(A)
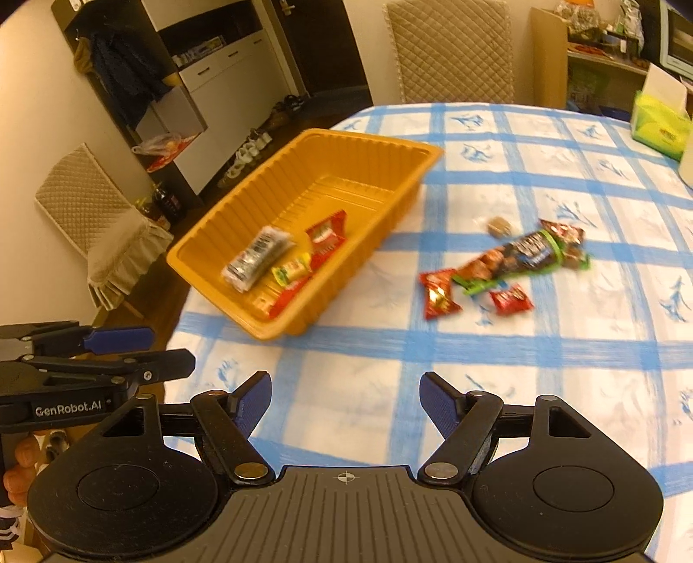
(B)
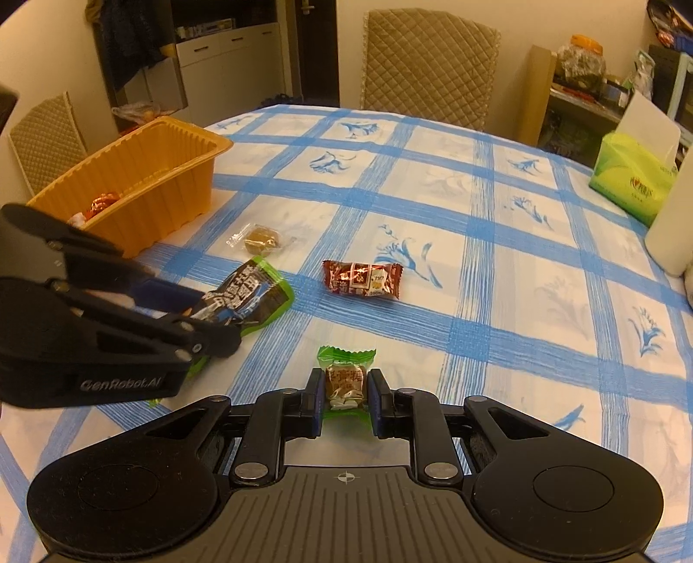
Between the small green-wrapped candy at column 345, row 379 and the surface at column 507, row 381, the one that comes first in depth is the small green-wrapped candy at column 345, row 379.
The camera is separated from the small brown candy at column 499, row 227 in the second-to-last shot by thirty centimetres.
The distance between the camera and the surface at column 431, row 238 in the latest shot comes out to twenty-four centimetres.
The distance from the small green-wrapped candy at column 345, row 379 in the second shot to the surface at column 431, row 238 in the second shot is fifteen centimetres.
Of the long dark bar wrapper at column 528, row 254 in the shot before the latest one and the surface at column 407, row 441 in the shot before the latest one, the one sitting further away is the long dark bar wrapper at column 528, row 254 in the shot before the latest one.
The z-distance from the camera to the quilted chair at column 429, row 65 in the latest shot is seventy-eight centimetres.
